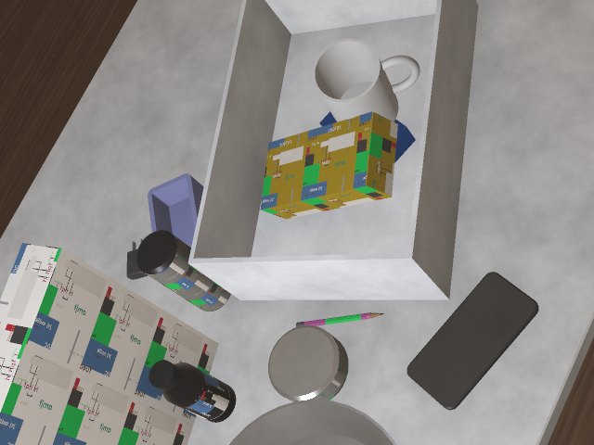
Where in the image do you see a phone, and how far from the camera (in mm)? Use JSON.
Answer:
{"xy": [471, 340], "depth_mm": 1010}

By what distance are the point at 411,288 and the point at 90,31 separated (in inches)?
83.20

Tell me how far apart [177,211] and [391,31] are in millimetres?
357

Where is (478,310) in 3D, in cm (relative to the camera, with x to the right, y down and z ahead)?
(19.0, 9.2, 102.1)

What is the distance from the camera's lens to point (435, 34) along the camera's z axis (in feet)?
3.444

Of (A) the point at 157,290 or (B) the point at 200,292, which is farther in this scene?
(A) the point at 157,290

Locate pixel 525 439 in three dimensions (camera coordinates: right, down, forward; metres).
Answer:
(0.223, 0.212, 0.953)

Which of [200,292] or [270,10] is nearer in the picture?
[200,292]

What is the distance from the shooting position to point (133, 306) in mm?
1012

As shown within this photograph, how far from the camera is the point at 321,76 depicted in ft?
3.546

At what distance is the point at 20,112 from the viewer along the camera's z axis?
2.896 metres

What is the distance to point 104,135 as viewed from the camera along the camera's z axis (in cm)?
138.3

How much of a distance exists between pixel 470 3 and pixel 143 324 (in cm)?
53.6

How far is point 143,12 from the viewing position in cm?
145.4

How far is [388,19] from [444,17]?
0.177m

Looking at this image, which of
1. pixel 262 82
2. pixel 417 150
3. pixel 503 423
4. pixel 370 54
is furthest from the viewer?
pixel 262 82

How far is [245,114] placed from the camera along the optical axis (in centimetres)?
118.4

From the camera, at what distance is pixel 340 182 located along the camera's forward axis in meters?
1.063

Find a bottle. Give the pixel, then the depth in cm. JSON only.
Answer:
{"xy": [193, 390], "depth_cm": 104.0}
